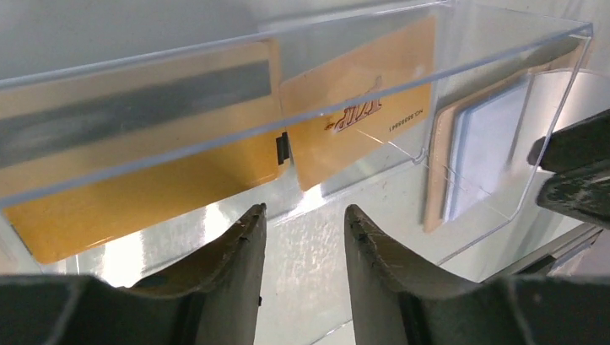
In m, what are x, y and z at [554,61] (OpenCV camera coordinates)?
(0.173, -0.077, 0.246)

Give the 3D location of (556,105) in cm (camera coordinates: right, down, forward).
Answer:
(18.3, -4.9, 26.0)

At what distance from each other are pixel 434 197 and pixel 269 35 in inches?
6.65

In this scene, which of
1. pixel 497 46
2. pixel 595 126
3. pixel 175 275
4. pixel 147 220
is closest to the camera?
pixel 175 275

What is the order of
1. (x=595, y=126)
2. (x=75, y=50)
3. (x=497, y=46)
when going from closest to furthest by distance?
(x=75, y=50) < (x=595, y=126) < (x=497, y=46)

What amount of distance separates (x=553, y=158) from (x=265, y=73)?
0.13 metres

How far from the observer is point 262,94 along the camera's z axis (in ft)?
0.44

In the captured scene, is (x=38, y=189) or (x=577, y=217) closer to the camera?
(x=38, y=189)

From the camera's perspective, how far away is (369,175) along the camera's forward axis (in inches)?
7.97

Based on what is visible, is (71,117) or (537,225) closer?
(71,117)

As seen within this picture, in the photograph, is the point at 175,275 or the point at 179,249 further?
the point at 179,249

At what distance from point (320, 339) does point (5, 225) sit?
21.7cm

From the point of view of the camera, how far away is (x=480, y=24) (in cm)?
18.9

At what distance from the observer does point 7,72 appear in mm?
96

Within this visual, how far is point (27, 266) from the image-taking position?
12.5 centimetres

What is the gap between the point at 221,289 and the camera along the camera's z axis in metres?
0.07

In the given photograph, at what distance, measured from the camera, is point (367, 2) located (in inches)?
5.69

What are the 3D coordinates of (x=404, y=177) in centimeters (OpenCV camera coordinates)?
(6.1, 0.3, 22.3)

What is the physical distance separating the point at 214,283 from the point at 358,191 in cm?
14.1

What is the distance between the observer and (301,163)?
0.523ft

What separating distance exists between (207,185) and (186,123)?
0.02m

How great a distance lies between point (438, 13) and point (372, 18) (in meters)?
0.04

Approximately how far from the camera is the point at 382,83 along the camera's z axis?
167 mm
